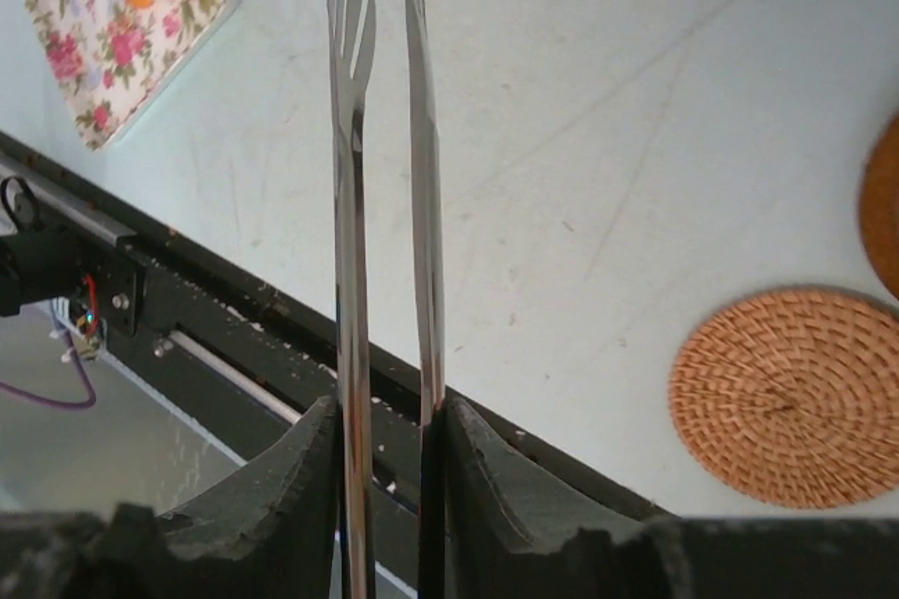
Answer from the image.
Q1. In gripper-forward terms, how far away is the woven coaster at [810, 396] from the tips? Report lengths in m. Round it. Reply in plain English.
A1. The forward offset of the woven coaster at [810, 396] from the gripper's fingertips along the gripper's axis is 0.06 m.

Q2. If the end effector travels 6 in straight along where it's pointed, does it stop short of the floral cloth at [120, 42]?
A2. yes

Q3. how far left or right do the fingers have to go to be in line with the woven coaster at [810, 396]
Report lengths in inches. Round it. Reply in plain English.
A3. I need to move sideways to line up with the woven coaster at [810, 396], and the move is 7 in to the right.

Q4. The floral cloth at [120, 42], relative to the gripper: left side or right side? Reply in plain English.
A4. The floral cloth at [120, 42] is positioned to the gripper's left.

